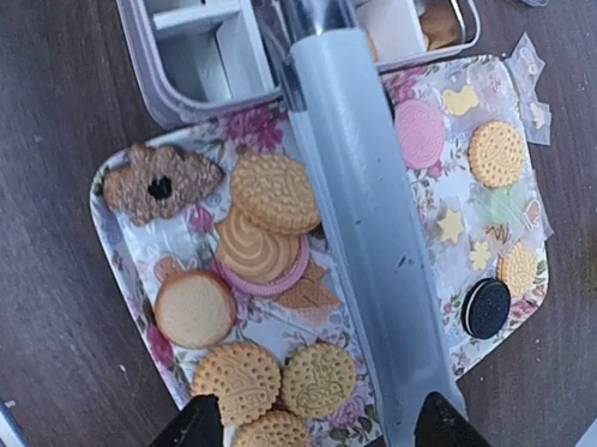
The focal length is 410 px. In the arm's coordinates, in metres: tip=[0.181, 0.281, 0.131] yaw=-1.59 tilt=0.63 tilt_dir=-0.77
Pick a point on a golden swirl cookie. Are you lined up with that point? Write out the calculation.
Golden swirl cookie: at (253, 253)
Spot straight below the gripper: (218, 317)
Gap right in the picture ≈ 0.014 m
Gap up in the picture ≈ 0.032 m
Picture right, in the arm's axes = (cos(yaw), sin(yaw)) = (cos(-1.59), sin(-1.59)) = (-0.019, -1.000)
Picture up, in the arm's axes = (-sin(yaw), cos(yaw)) = (1.000, -0.019)
Move = gap right * picture right + gap up * picture up = 0.014 * (-0.019, -1.000) + 0.032 * (1.000, -0.019) = (0.032, -0.015) m
Target = tip + move = (0.181, 0.281) + (0.032, -0.015) = (0.213, 0.266) m
Length of the move = sqrt(0.032^2 + (-0.015)^2) = 0.035 m
Lined up (within 0.02 m)? 0.035 >= 0.02, so no
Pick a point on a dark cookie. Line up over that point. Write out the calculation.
Dark cookie: at (166, 179)
Spot straight below the gripper: (218, 317)
Gap right in the picture ≈ -0.024 m
Gap up in the picture ≈ 0.067 m
Picture right, in the arm's axes = (cos(yaw), sin(yaw)) = (cos(-1.59), sin(-1.59)) = (-0.019, -1.000)
Picture up, in the arm's axes = (-sin(yaw), cos(yaw)) = (1.000, -0.019)
Move = gap right * picture right + gap up * picture up = -0.024 * (-0.019, -1.000) + 0.067 * (1.000, -0.019) = (0.067, 0.023) m
Target = tip + move = (0.181, 0.281) + (0.067, 0.023) = (0.248, 0.304) m
Length of the move = sqrt(0.067^2 + 0.023^2) = 0.071 m
Lined up already (within 0.02 m)? 0.071 >= 0.02, so no
